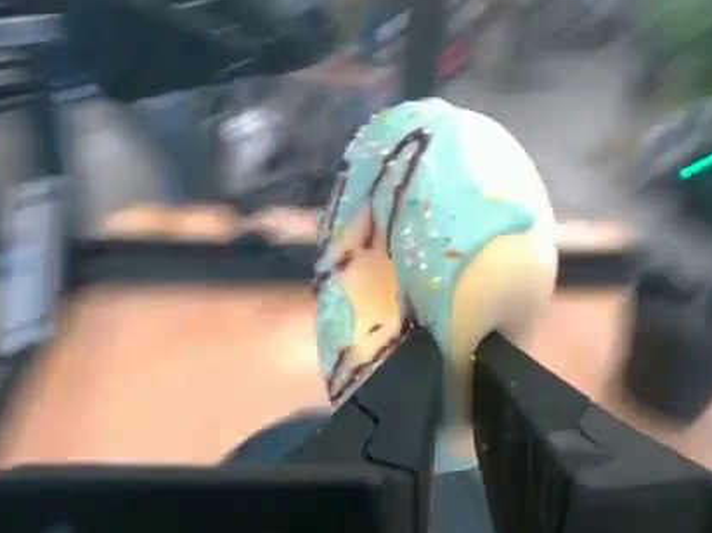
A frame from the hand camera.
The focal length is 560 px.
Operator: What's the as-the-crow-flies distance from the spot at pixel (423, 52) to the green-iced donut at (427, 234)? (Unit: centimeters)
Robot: 47.5 centimetres
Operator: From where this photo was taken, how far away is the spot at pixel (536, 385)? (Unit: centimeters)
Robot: 7.9 centimetres
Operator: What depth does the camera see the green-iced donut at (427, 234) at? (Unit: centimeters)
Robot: 10.3 centimetres
